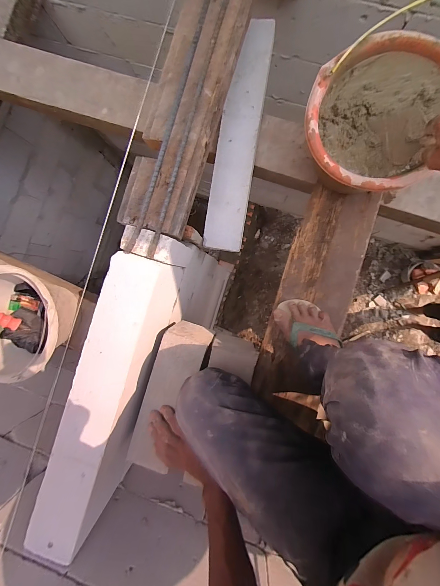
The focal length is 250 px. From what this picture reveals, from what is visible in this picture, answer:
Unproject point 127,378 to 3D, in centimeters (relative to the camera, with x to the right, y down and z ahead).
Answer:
(-17.2, 15.6, 48.3)

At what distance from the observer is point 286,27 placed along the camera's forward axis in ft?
2.234

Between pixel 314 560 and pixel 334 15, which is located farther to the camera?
pixel 334 15

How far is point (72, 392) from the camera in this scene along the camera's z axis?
486 millimetres

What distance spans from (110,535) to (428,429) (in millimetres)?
701

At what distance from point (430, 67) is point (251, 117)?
0.357m

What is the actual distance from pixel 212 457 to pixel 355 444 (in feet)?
0.914

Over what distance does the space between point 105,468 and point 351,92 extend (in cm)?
87.7

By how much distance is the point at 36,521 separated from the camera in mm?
509

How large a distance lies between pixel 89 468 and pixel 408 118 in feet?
2.757

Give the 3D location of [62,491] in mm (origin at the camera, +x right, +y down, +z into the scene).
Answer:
(-294, 369, 503)

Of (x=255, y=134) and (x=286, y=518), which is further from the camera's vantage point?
(x=255, y=134)

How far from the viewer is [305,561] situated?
1.243 feet

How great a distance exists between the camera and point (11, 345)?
0.674 m

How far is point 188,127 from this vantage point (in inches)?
17.69

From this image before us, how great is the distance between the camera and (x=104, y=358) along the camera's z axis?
477 mm

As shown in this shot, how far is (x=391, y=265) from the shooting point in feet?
7.071

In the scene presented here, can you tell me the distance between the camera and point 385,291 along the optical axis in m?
2.192

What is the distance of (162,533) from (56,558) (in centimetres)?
21.4

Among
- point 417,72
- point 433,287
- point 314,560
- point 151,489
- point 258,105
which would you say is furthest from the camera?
point 433,287

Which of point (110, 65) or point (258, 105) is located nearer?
point (258, 105)

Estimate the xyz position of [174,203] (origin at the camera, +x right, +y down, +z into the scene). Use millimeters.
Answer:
(-87, -177, 471)

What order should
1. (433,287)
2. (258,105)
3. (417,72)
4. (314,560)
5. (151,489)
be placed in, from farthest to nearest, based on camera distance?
(433,287) → (151,489) → (258,105) → (417,72) → (314,560)
